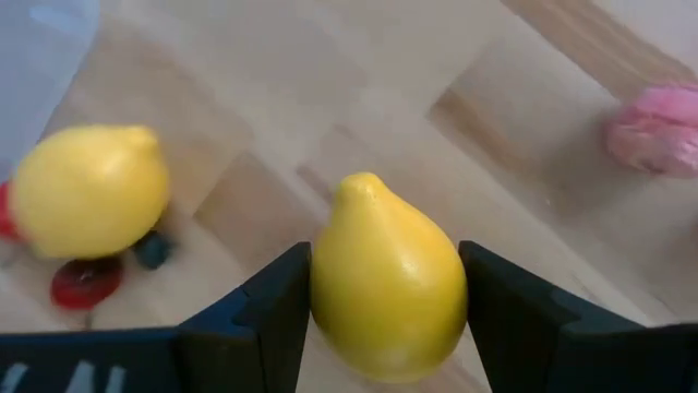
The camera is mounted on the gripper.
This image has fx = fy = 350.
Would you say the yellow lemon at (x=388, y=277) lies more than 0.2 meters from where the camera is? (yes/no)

no

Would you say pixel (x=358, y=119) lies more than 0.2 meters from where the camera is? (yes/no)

no

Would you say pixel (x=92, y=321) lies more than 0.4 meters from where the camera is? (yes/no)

no

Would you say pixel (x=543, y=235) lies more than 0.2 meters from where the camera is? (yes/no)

no

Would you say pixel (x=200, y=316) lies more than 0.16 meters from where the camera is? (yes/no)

no

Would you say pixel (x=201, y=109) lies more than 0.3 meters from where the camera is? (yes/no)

no

